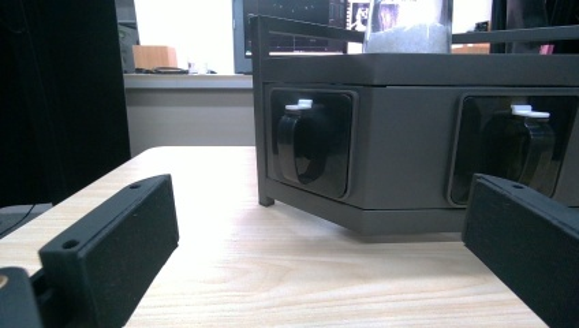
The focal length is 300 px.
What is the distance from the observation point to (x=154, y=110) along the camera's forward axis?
5.193 ft

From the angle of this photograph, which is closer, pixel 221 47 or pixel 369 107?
pixel 369 107

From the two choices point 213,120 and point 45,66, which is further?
point 213,120

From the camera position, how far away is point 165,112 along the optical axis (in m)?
1.591

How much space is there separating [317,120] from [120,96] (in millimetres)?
1333

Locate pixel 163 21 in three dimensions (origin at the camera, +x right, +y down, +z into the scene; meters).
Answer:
(-1.755, -1.990, 4.096)

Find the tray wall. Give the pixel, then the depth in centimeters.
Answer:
(402, 152), 21.3 centimeters

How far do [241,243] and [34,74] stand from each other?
1351 mm

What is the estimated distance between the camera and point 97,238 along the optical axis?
0.061 metres

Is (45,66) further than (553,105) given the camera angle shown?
Yes

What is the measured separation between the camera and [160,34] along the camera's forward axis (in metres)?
4.168

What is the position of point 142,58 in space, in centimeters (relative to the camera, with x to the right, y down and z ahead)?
(-189.9, -137.6, 381.6)

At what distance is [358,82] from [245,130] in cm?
147.5

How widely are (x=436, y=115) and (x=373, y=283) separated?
0.124 metres

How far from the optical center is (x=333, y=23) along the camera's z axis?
1780 mm

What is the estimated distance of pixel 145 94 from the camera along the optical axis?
1555 mm

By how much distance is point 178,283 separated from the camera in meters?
0.199

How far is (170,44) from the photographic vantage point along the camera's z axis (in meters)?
4.140
